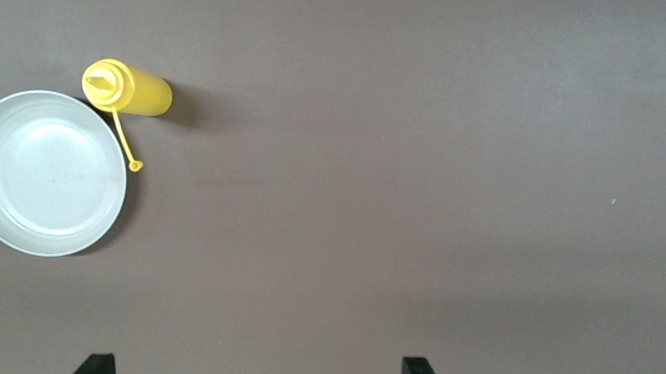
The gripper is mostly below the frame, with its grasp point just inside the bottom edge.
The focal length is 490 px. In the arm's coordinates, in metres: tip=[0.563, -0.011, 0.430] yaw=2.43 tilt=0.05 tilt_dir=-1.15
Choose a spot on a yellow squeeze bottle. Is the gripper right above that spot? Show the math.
Yellow squeeze bottle: at (117, 87)
Where the gripper would land: (298, 206)
Offset right in the image ≈ -0.157 m
Offset up in the image ≈ 0.126 m
Image right, in the arm's axes = (cos(yaw), sin(yaw)) = (cos(2.43), sin(2.43)) = (-0.757, 0.653)
Image up, in the arm's axes = (-sin(yaw), cos(yaw)) = (-0.653, -0.757)
Move = offset right · image right + offset up · image up = -0.157 · (-0.757, 0.653) + 0.126 · (-0.653, -0.757) = (0.037, -0.198) m
New position = tip + move = (0.563, -0.011) + (0.037, -0.198) = (0.600, -0.209) m
Distance to move = √(0.037² + (-0.198)²) = 0.201 m
Lined up (within 0.02 m)? 0.201 ≥ 0.02, so no
